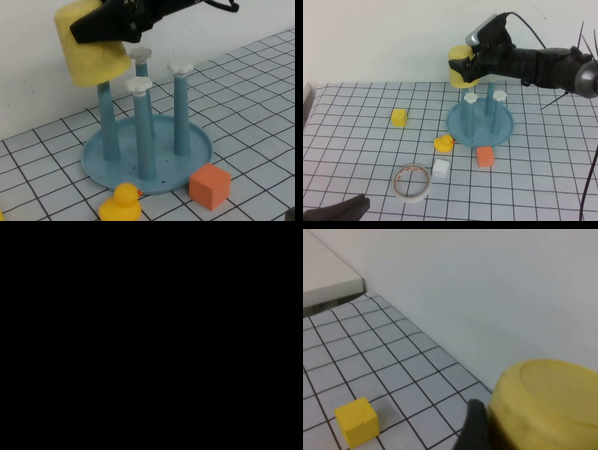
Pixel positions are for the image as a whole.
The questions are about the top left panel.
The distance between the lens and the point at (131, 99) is 74.5 centimetres.
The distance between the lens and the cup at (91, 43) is 44.1 centimetres.
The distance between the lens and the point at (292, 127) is 63.2 centimetres.
